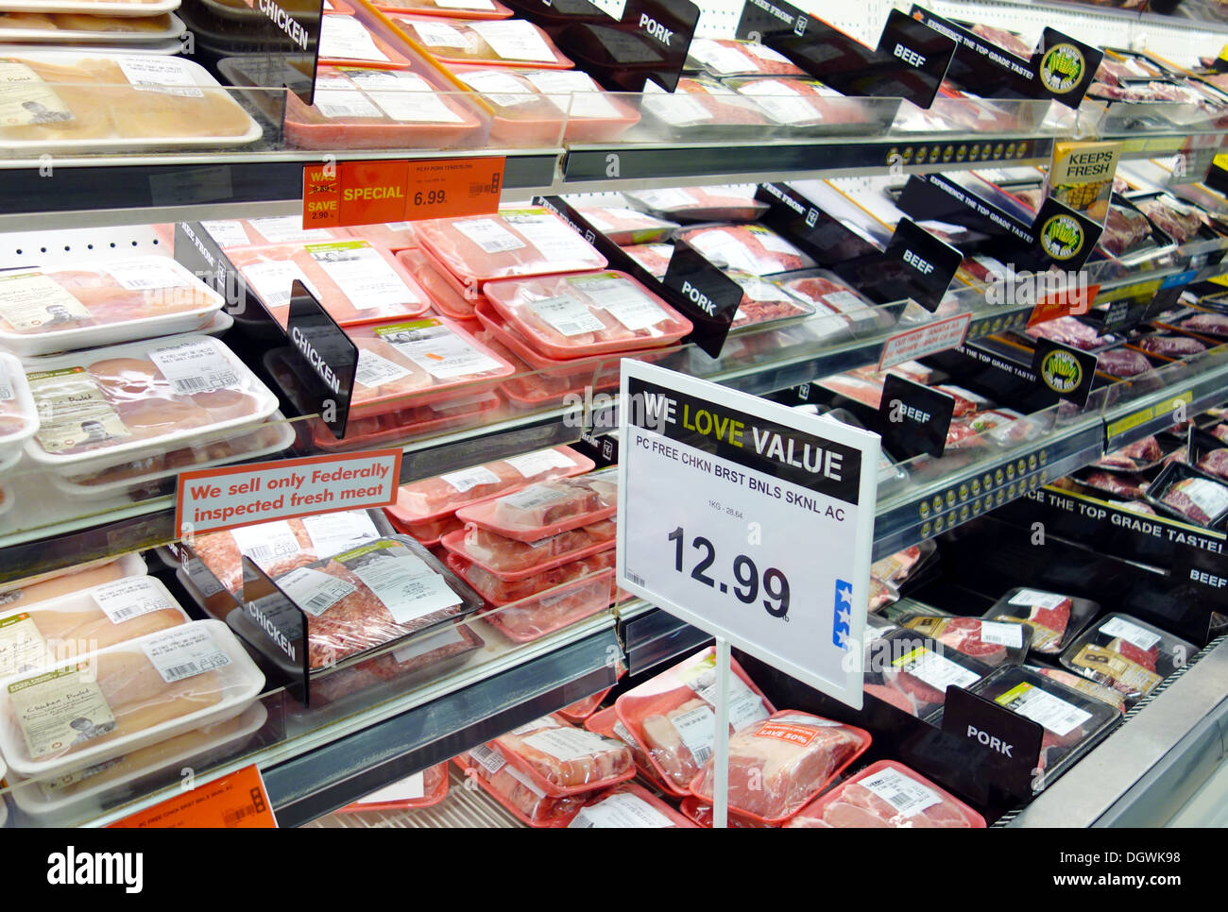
the orange special sign at pixel (x=400, y=191) z distance from camera: 1.33 metres
the surface at (x=252, y=440) z distance from camera: 1.33 metres
the package of chicken breast at pixel (x=688, y=715) observed depth: 1.88 metres
real distance the white sign post at pixel (x=747, y=531) to the raw red meat package at pixel (x=373, y=598): 0.41 metres
est. distance the orange special sign at pixel (x=400, y=191) to the package of chicken breast at pixel (x=688, y=715): 0.83 metres
camera-to-white sign post at pixel (x=747, y=531) distance: 1.34 metres
depth to the surface at (x=154, y=455): 1.28 metres
3D dist the surface at (x=66, y=711) to the surface at (x=154, y=455): 0.24 metres
